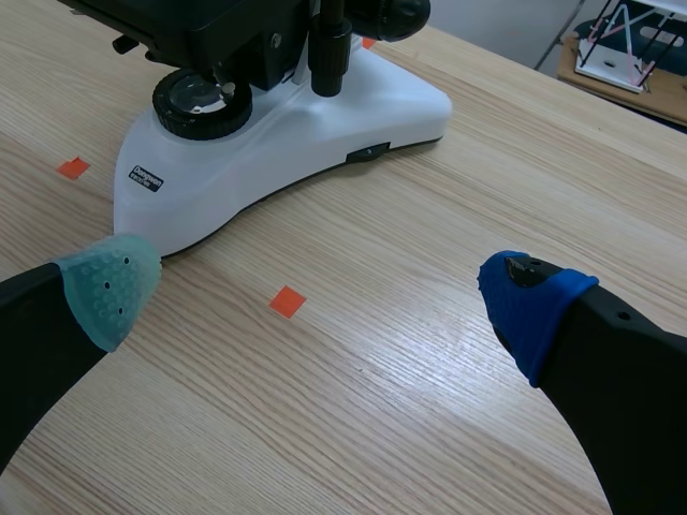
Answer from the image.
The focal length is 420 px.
the depth at the spot at (332, 400)?
[A] 51.2 cm [B] 26.9 cm
Answer:
B
Tell me the distance between the camera and the microscope at (269, 117).
[A] 52.7 cm [B] 29.3 cm [C] 94.9 cm [D] 16.3 cm
Answer:
B
Is the spot at (481, 390) more than 50 cm from where the picture was taken?
[A] No [B] Yes
Answer:
A
Work out how far the spot at (447, 394) is from the camera's viewpoint.
[A] 27.9 cm [B] 8.8 cm [C] 15.6 cm
Answer:
A
Please tell me the depth of the spot at (596, 255) as seen from the camera.
[A] 34.9 cm [B] 17.0 cm [C] 146.8 cm [D] 71.6 cm
Answer:
A
Can you tell how far the spot at (253, 287) is from the camera?
[A] 61.5 cm [B] 15.0 cm [C] 30.4 cm [D] 7.4 cm
Answer:
C
